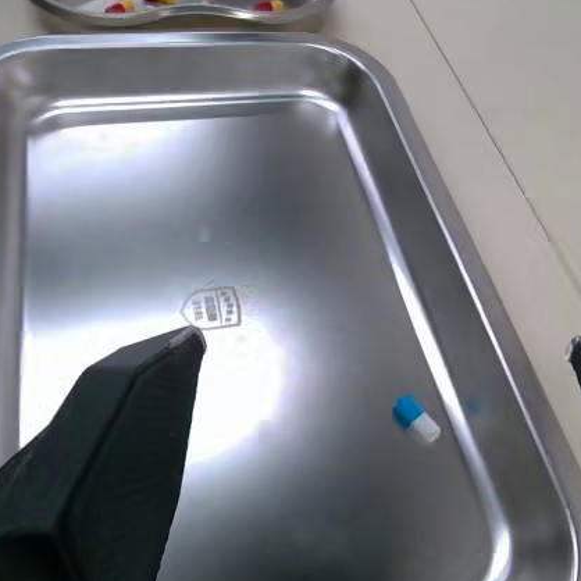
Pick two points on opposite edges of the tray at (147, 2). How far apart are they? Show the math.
Real size ≈ 16.0 cm
Opposite edges: (34, 2), (331, 2)
Size in the image = 331 - 34 = 297 px
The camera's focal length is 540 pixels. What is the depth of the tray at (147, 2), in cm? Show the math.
Depth = focal length × real size / size in the image = 540 × 16.0 / 297 = 29.1 cm
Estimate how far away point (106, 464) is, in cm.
6.3
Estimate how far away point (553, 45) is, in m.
0.381
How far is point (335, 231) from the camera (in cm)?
25.7
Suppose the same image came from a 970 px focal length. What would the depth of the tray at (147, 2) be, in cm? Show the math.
Depth = focal length × real size / size in the image = 970 × 16.0 / 297 = 52.3 cm
